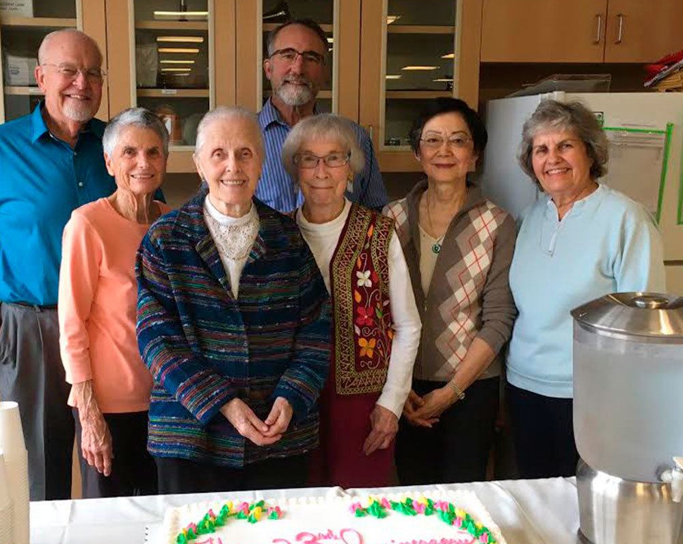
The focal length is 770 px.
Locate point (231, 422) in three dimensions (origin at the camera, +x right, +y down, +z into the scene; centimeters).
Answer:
(-22, 30, 150)

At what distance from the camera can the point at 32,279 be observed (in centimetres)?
193

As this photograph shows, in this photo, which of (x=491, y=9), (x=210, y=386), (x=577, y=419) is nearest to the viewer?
(x=577, y=419)

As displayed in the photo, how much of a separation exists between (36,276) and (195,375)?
70 centimetres

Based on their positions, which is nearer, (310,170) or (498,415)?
(310,170)

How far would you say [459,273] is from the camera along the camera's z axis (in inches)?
75.3

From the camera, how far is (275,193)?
2081 millimetres

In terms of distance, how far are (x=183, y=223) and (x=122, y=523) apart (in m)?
0.61

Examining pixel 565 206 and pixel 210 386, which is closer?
pixel 210 386

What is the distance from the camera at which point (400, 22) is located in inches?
104

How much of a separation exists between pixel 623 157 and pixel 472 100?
623mm

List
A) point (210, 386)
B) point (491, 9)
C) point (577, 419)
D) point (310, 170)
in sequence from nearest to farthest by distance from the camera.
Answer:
1. point (577, 419)
2. point (210, 386)
3. point (310, 170)
4. point (491, 9)

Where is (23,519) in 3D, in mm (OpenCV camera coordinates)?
(-455, 354, 1069)

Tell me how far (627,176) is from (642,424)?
131 centimetres

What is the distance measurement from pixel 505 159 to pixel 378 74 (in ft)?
1.70

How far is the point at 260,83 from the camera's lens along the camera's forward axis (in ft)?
8.40

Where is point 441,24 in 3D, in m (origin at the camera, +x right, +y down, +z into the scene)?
(0.34, -0.84, 2.67)

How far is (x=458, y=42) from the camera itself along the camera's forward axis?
2.66m

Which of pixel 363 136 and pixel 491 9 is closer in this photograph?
pixel 363 136

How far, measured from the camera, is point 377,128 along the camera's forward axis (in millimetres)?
2646

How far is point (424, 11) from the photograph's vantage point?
2650 mm

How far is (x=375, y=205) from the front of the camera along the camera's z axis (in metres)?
2.30

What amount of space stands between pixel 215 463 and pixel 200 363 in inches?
8.6
